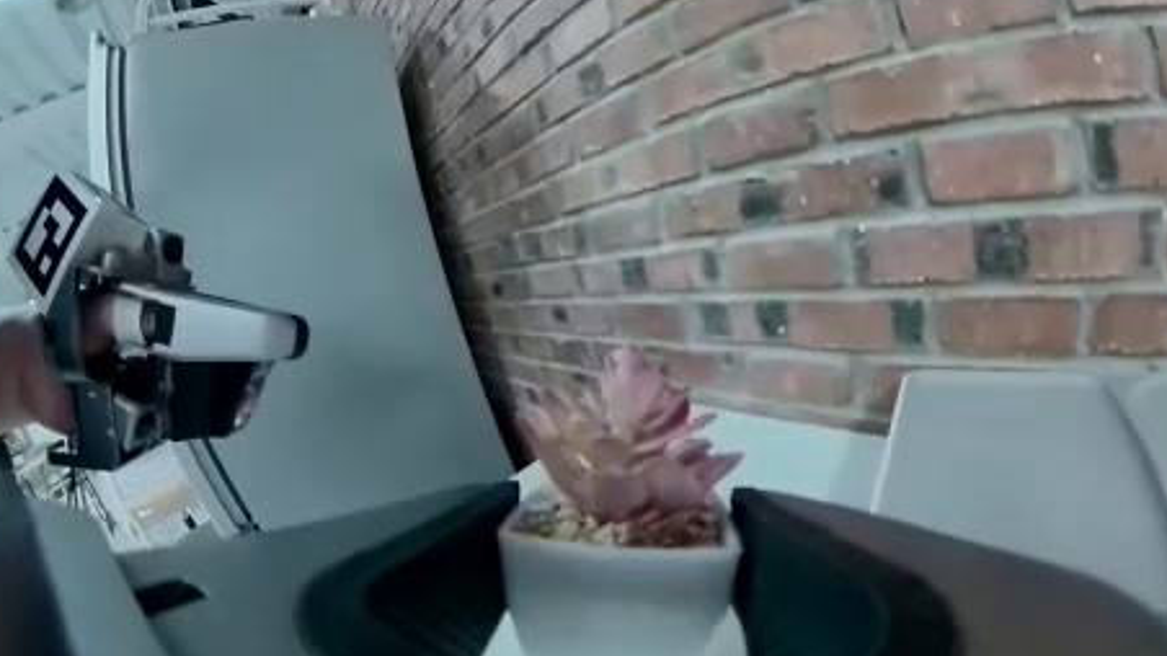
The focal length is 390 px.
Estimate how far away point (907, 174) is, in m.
0.247
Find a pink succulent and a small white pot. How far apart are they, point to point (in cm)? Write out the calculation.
Pink succulent: pixel (626, 453), depth ≈ 7.9 cm
Small white pot: pixel (613, 623), depth ≈ 7.0 cm
Difference in the image plane ≈ 3.9 cm
Depth difference = 7.9 - 7.0 = 0.9 cm
Straight-line distance = √(difference in the image plane² + depth difference²) = √(3.9² + 0.9²) = 4.0 cm
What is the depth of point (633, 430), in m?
0.085
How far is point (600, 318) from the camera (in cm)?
54.1
